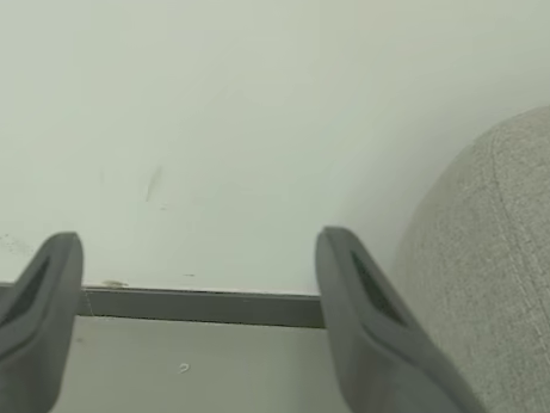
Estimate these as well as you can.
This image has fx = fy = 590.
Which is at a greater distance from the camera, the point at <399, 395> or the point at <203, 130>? That would be the point at <203, 130>.
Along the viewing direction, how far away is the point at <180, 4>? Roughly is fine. It's 419 millimeters away.
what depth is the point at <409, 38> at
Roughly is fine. About 429 millimeters.
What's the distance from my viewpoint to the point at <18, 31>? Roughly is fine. It's about 438 millimeters away.
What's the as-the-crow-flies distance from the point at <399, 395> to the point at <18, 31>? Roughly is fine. They're about 446 millimeters apart.
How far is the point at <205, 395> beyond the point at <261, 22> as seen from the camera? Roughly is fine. About 153 millimeters further away.
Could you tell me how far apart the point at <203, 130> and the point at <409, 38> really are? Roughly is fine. Somewhere around 167 millimeters.
